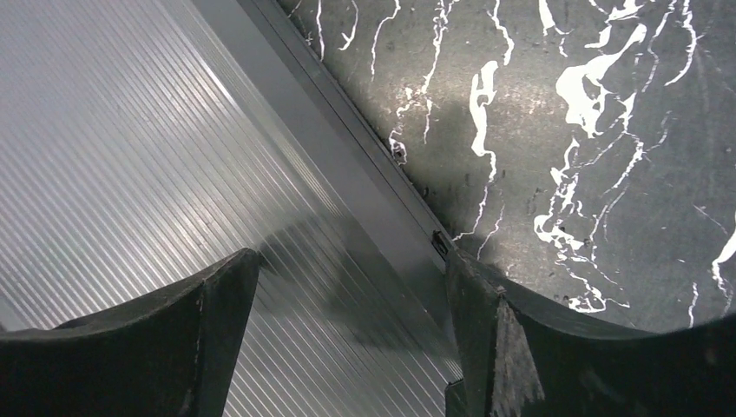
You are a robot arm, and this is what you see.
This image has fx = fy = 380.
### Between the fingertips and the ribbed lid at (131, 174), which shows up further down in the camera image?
The fingertips.

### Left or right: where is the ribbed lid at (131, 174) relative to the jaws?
Left.

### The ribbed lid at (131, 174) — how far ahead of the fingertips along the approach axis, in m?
0.031 m.

